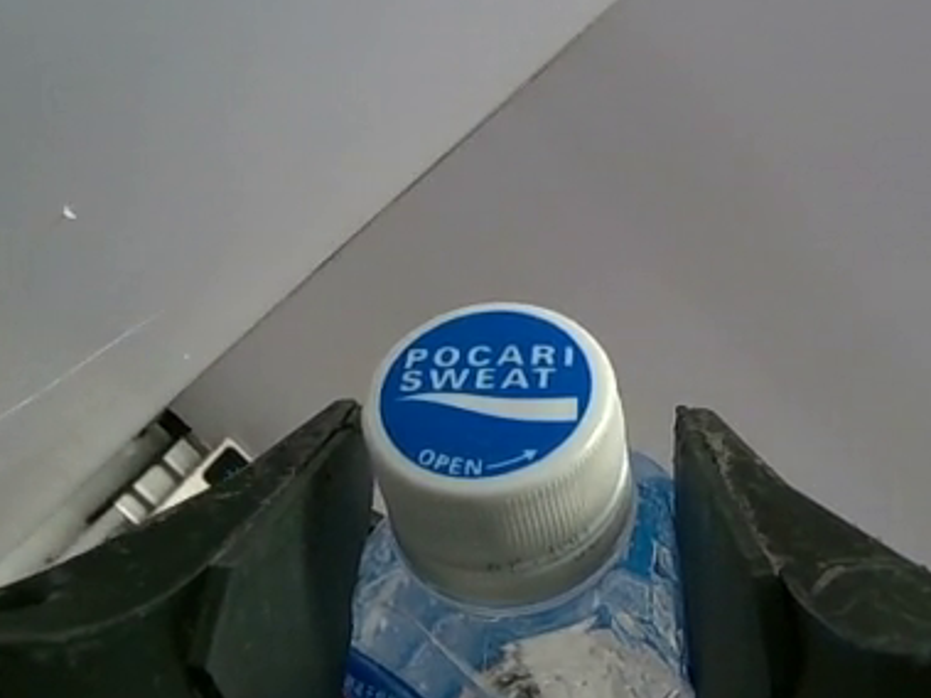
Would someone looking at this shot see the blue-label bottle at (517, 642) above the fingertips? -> nope
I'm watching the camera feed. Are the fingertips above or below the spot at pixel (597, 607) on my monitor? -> above
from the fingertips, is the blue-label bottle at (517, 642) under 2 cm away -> nope
